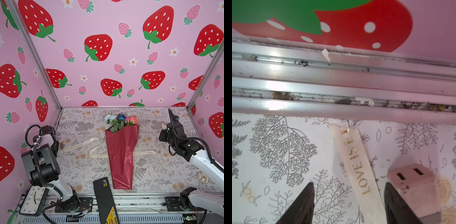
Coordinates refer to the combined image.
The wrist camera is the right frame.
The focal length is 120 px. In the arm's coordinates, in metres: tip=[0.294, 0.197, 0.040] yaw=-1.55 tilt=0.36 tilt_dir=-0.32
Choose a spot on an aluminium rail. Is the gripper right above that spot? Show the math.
Aluminium rail: at (350, 93)
Spot straight below the gripper: (344, 166)
Gap right in the image: about 0.007 m
Gap up in the image: about 0.070 m
Image right, in the arm's axes = (cos(yaw), sin(yaw)) = (cos(-1.55), sin(-1.55)) = (0.021, -1.000)
Image up, in the arm's axes = (-sin(yaw), cos(yaw)) = (1.000, 0.021)
Move = gap right * image right + gap up * image up = 0.007 * (0.021, -1.000) + 0.070 * (1.000, 0.021) = (0.070, -0.006) m
Goal = tip + move = (0.294, 0.197) + (0.070, -0.006) = (0.364, 0.191) m
Distance to move = sqrt(0.070^2 + (-0.006)^2) = 0.070 m
Lined up (within 0.02 m)? 0.070 >= 0.02, so no
